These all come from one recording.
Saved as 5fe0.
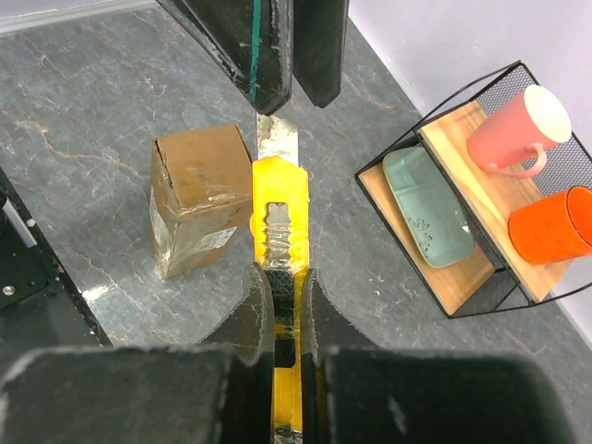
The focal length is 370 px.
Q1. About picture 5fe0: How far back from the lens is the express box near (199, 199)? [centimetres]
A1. 28.3

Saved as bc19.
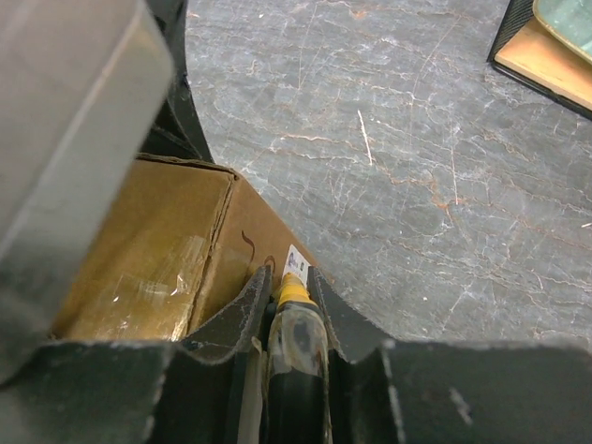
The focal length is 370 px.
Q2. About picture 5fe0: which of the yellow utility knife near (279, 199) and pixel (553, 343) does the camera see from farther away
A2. pixel (553, 343)

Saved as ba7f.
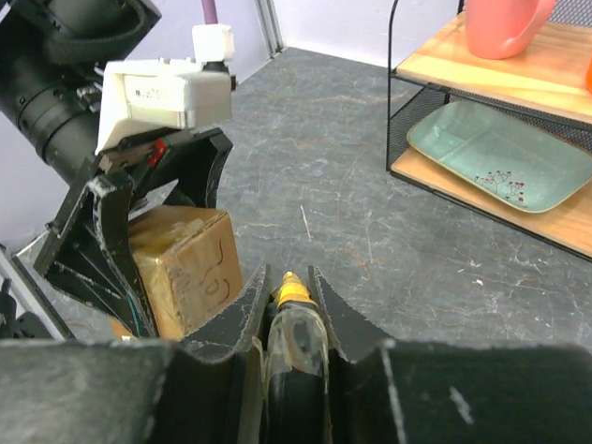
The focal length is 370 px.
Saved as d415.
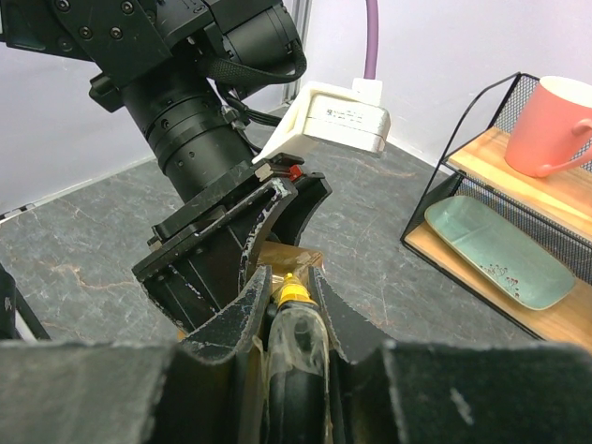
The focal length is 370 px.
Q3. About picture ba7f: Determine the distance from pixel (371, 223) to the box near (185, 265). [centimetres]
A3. 31.8

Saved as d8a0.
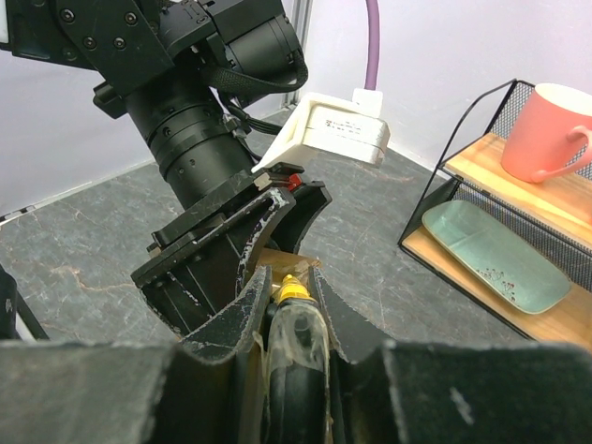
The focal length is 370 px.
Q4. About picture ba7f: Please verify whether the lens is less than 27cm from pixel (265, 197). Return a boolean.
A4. False

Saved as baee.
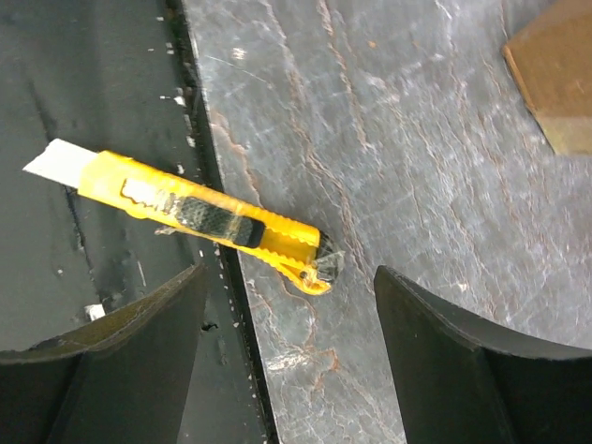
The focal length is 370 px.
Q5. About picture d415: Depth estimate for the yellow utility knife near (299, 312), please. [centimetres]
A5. 8.7

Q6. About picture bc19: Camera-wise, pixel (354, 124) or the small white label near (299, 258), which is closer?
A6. small white label near (299, 258)

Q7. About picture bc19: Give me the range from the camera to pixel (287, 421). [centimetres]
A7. 7.2

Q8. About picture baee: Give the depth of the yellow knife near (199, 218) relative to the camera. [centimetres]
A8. 16.5

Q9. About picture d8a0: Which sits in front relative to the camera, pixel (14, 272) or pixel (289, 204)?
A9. pixel (289, 204)

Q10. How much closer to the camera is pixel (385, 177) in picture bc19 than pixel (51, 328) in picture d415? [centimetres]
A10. 5.5

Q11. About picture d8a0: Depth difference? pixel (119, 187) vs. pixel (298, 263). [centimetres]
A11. 36.7

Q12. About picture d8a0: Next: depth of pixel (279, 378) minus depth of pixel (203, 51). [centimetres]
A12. -14.5

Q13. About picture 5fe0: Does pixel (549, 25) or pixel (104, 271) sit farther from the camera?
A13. pixel (549, 25)

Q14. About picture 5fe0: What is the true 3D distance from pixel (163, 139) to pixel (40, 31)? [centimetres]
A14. 40.7

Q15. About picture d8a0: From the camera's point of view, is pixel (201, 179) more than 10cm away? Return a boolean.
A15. True

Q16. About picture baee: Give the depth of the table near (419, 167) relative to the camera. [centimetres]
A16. 19.7

